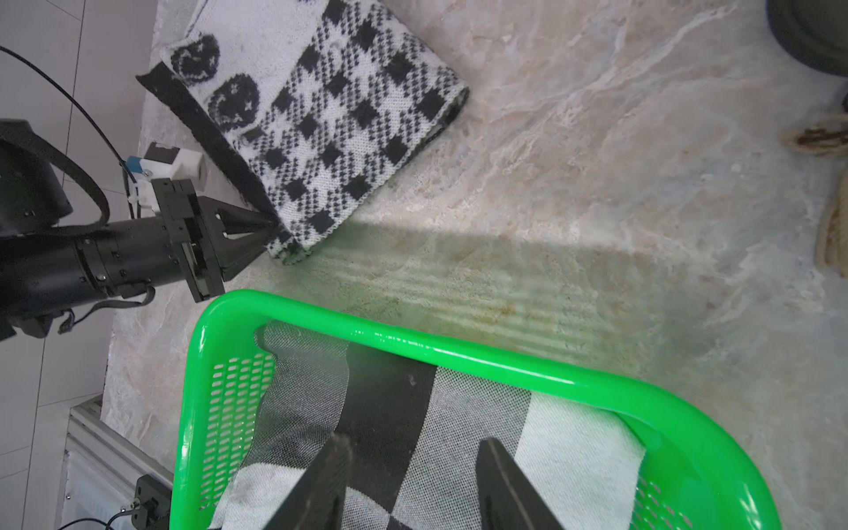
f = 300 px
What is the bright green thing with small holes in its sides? A plastic basket
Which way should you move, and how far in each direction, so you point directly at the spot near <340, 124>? left 0.080 m, up 0.079 m
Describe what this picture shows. A black robot arm's gripper is at the edge of a folded black and white patterned cloth on a marbled surface, beside a green plastic basket with a checked cloth inside.
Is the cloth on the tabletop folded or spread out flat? Folded
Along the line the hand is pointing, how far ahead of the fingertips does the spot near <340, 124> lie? about 0.271 m
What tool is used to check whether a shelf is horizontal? A spirit level
